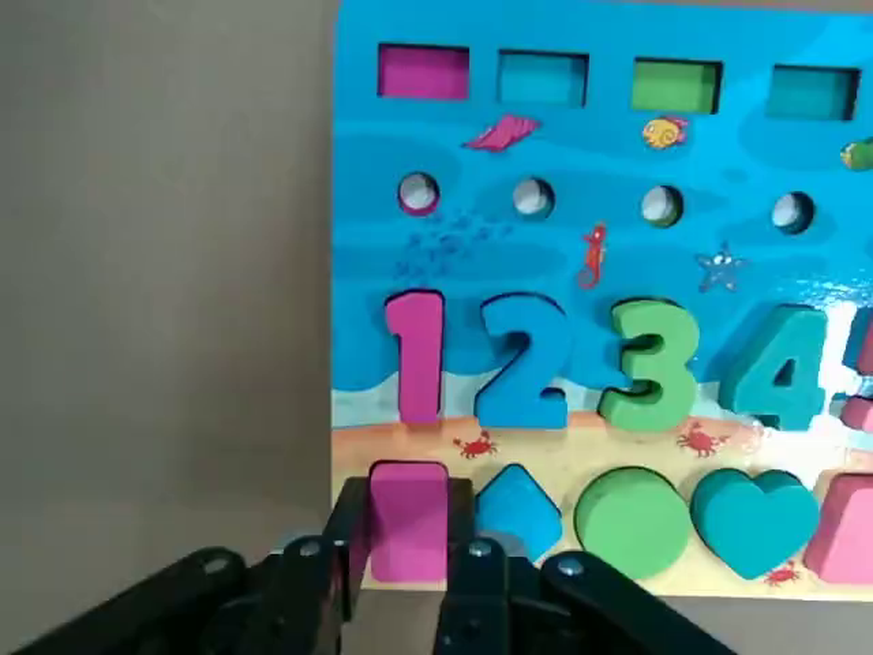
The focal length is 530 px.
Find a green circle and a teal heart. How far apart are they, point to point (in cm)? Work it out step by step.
Green circle: pixel (630, 521), depth ≈ 15.9 cm
Teal heart: pixel (753, 521), depth ≈ 16.0 cm
Difference across the image ≈ 3.8 cm
Depth difference = 16.0 − 15.9 = 0.1 cm
Distance = √(difference across the image² + depth difference²) = √(3.8² + 0.1²) = 3.8 cm
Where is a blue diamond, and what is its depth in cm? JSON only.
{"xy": [519, 511], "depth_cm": 15.9}
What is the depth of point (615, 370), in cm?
15.5
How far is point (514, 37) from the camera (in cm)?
14.0
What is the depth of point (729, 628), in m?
0.18
